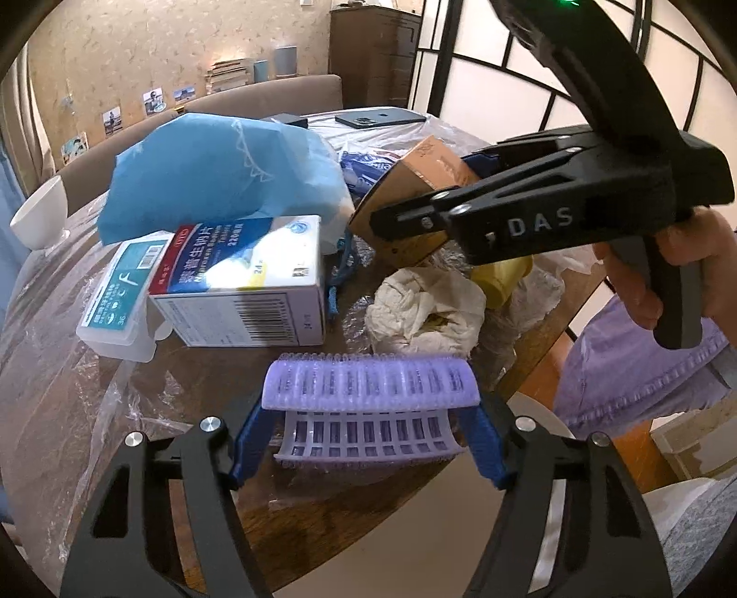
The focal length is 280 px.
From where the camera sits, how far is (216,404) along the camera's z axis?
11.0 cm

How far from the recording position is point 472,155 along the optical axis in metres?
0.15

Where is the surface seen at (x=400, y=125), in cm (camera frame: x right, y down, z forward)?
(4.9, -25.0, 34.9)

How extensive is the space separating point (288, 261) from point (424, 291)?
0.06 m

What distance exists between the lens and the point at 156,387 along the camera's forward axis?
109 millimetres

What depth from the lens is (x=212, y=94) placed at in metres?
1.01

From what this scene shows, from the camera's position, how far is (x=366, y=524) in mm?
87

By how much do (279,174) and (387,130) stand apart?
269 mm

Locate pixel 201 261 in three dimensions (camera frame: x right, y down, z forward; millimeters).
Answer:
(-68, -16, 102)

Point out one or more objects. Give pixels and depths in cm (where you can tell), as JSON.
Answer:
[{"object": "crumpled tissue", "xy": [424, 308], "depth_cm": 11.6}, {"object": "ribbed hair roller", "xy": [369, 405], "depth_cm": 7.6}, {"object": "table", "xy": [60, 414]}]

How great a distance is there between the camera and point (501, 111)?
805 mm

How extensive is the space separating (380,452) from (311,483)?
38 mm

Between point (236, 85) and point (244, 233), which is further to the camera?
point (236, 85)

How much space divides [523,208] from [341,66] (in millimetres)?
1947

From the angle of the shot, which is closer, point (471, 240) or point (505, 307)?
point (471, 240)

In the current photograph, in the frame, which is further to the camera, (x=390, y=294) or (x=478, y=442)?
(x=390, y=294)

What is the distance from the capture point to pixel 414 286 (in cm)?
12.3

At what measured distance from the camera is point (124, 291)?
11.2cm
